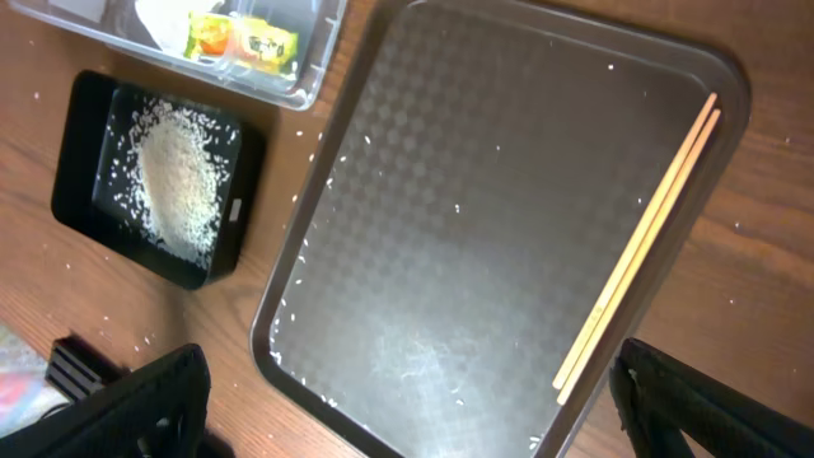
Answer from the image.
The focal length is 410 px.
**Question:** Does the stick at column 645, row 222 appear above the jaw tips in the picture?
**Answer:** Yes.

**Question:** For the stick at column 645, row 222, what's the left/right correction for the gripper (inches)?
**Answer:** Probably 6.9 inches right.

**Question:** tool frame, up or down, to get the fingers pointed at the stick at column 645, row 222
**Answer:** It's down.

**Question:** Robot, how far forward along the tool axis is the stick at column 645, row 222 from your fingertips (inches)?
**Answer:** Around 8.1 inches to go.

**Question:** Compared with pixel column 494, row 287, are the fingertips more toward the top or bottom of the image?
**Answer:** The fingertips are nearer the bottom of the image than pixel column 494, row 287.

